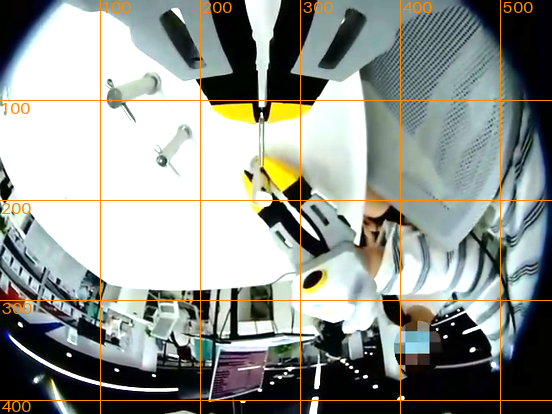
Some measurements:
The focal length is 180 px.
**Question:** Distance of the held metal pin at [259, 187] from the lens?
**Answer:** The held metal pin at [259, 187] is at a depth of 16.6 cm.

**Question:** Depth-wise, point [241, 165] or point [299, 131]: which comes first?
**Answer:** The nearer to the camera, of point [241, 165] and point [299, 131], is point [299, 131].

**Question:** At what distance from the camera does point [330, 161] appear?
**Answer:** From the lens, point [330, 161] is about 21.5 cm away.

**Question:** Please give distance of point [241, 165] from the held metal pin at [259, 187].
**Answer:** The distance separating point [241, 165] and the held metal pin at [259, 187] is roughly 6.3 cm.

